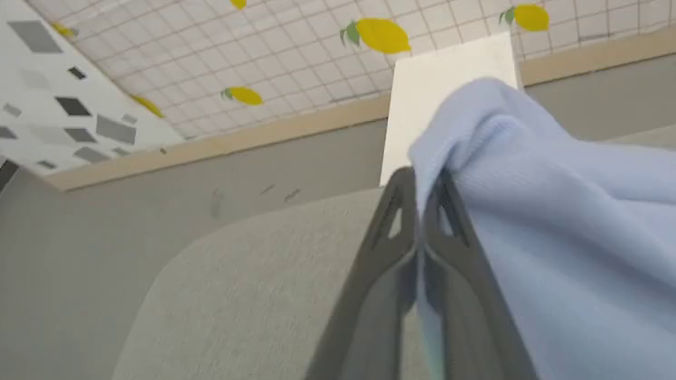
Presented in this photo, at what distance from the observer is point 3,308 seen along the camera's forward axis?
1174mm

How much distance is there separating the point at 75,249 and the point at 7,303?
202 millimetres

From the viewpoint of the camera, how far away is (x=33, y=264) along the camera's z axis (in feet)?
3.999

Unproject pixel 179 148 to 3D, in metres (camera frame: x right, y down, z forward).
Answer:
(-0.364, -0.100, 1.087)

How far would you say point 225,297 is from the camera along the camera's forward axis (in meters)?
0.370

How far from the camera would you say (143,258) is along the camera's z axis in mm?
1027

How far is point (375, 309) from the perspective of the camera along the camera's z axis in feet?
0.241

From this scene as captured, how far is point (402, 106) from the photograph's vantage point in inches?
27.60

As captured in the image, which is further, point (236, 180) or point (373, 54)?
point (236, 180)

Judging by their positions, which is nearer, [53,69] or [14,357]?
[53,69]

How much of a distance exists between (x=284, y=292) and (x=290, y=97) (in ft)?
2.013

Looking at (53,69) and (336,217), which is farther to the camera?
(53,69)

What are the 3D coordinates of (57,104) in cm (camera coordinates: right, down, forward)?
(-58.9, -18.5, 100.7)

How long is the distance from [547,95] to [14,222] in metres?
1.466

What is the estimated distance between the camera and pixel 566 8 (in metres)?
0.627

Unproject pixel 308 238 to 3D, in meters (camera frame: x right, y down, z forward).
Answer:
(-0.022, 0.037, 0.360)

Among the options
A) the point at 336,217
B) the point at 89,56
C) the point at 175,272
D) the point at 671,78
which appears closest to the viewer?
the point at 336,217

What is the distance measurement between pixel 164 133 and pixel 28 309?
0.511 metres

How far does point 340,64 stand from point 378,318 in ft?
2.534

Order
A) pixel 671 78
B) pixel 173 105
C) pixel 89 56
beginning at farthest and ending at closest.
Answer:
pixel 173 105 → pixel 89 56 → pixel 671 78

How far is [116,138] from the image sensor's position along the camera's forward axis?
108.8cm

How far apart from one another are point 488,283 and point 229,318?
0.311m

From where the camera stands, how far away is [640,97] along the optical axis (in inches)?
25.21
